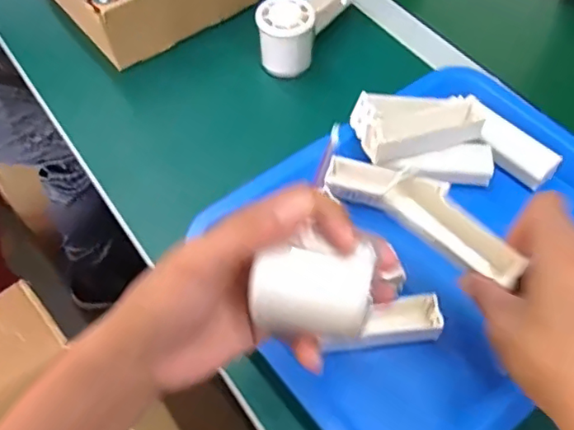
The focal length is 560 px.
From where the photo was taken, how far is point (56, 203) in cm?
98.1

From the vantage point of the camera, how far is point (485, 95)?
53.5cm

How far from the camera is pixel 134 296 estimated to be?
0.968 ft

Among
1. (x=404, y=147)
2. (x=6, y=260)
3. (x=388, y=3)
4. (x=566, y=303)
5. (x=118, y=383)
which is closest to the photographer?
(x=566, y=303)

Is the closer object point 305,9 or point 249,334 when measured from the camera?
point 249,334

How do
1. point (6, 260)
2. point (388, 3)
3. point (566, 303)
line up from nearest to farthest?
point (566, 303) → point (388, 3) → point (6, 260)

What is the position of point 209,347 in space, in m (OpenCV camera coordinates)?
(-0.043, 0.074, 0.314)

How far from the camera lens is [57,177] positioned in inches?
37.92

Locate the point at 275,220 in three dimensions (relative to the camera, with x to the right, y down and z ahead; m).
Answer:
(-0.006, 0.003, 0.276)

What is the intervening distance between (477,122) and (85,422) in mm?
379

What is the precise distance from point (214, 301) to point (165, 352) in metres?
0.039

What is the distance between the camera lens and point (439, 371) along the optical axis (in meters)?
0.411

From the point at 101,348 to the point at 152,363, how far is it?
0.092 ft

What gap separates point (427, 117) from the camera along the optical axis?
0.480m

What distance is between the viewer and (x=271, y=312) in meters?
0.282

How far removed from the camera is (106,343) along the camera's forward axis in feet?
0.984

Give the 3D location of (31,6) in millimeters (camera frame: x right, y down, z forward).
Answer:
(-313, -257, 708)

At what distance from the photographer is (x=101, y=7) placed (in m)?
0.540

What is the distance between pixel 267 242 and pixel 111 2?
1.255 feet

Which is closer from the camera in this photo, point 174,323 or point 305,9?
point 174,323

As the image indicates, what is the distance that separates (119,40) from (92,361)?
0.378 metres

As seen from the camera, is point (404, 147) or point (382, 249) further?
point (404, 147)

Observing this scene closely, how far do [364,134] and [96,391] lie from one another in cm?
29.5
